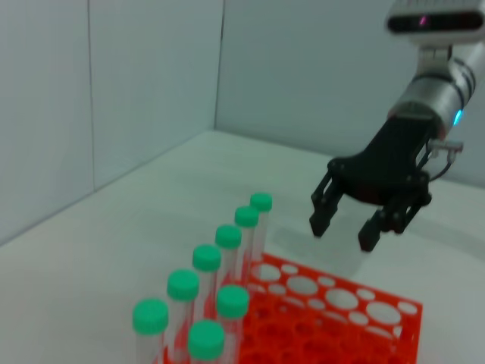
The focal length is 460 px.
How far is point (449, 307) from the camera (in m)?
0.502
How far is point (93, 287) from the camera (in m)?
0.467
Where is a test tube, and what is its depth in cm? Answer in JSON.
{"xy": [150, 312], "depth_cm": 27.0}
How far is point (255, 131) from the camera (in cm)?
94.1
